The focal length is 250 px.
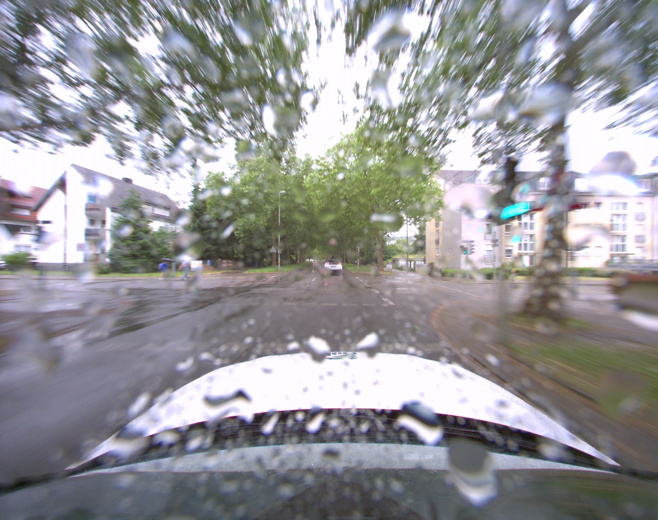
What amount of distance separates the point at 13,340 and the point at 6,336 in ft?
1.54

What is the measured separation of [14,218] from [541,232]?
40.5 meters

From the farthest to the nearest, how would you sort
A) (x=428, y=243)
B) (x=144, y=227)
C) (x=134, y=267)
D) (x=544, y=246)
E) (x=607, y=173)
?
(x=428, y=243), (x=544, y=246), (x=144, y=227), (x=134, y=267), (x=607, y=173)

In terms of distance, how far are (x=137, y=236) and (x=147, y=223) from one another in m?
2.10

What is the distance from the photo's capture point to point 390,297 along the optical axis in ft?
33.8

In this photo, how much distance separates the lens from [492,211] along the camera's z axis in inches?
178

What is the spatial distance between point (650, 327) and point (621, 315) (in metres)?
1.62

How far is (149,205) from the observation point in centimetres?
3339

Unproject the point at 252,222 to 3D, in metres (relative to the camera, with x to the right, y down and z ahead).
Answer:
(-10.42, -4.52, 31.49)

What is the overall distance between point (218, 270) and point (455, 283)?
30.3 metres

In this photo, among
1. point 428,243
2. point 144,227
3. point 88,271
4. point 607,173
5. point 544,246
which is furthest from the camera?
point 428,243

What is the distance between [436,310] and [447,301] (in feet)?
8.36

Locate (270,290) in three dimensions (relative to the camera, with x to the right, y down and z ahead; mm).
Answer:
(-3071, 1559, 12086)

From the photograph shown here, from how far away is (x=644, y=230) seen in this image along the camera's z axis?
99.6 ft

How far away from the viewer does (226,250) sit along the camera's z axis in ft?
149

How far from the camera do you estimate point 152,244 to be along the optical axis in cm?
2849

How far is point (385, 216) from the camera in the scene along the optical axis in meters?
28.9

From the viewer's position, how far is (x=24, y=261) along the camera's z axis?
25991 mm

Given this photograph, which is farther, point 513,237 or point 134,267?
point 134,267

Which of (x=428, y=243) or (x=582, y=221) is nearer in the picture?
(x=582, y=221)

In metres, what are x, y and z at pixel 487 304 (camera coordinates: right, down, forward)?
(5.60, 1.66, 8.95)

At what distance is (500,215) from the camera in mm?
4415

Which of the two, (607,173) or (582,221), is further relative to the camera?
(582,221)
